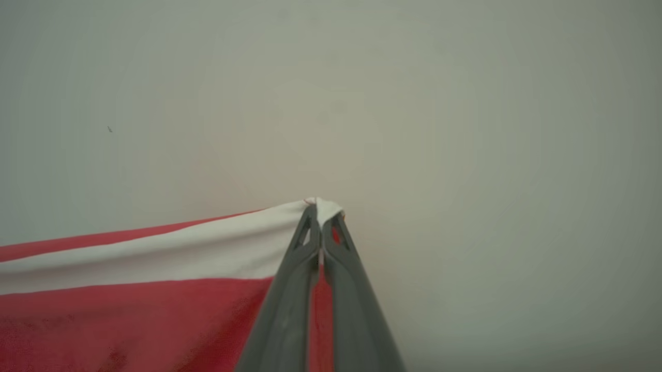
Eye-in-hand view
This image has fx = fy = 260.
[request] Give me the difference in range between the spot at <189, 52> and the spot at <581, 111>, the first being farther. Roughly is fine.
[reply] about 6cm
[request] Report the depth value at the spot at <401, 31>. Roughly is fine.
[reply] about 23cm
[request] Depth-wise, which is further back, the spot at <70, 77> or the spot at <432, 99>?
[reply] the spot at <70, 77>
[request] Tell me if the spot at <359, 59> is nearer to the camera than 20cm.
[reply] no
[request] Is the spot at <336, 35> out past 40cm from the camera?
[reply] no
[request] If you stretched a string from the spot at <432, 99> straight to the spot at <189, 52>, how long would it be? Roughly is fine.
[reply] about 29cm
